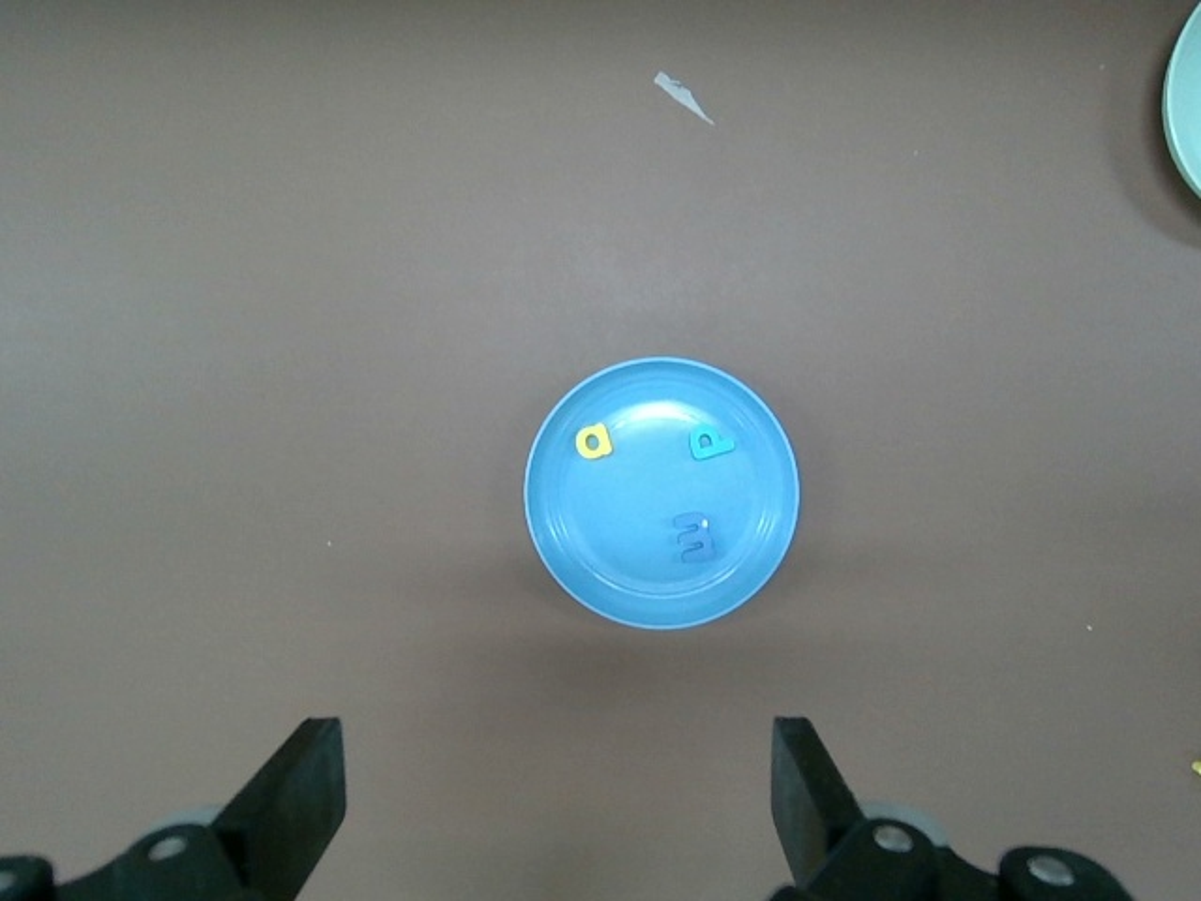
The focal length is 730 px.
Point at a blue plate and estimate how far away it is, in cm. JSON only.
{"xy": [629, 565], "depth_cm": 54.6}
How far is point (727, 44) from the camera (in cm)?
51.8
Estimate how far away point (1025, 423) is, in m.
0.529
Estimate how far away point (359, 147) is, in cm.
53.8
